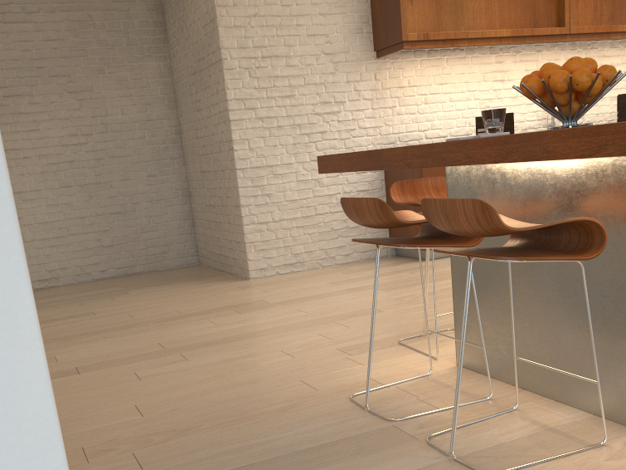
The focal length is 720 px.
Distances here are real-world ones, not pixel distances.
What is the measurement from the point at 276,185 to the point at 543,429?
13.2 feet

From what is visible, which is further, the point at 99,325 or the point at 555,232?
the point at 99,325

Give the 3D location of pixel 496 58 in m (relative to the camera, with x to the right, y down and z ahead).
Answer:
(1.64, -1.56, 6.80)

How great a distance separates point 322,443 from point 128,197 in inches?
203

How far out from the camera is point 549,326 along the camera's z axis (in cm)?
248

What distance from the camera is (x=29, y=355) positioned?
4.01 ft

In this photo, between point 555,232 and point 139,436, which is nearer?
point 555,232

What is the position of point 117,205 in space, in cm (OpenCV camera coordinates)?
(-186, -27, 700)

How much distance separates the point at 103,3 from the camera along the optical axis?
6.89 metres

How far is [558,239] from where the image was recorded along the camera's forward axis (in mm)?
2153

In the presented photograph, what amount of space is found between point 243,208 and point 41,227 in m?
2.12

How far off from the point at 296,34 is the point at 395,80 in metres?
0.96

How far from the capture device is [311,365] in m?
3.25

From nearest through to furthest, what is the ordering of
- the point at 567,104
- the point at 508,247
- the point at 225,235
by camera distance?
the point at 508,247, the point at 567,104, the point at 225,235

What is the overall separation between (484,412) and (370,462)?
1.77ft

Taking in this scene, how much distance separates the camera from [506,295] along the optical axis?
268 centimetres

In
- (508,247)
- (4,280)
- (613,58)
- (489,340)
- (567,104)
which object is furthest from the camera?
(613,58)

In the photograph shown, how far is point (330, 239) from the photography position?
245 inches

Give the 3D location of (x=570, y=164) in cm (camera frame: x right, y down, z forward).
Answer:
(81, -22, 233)

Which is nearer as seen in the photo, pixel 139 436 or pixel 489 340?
pixel 139 436

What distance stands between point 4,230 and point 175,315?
3650 millimetres

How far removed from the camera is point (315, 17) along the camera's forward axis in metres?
6.06

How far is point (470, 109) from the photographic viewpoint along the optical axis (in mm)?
6718
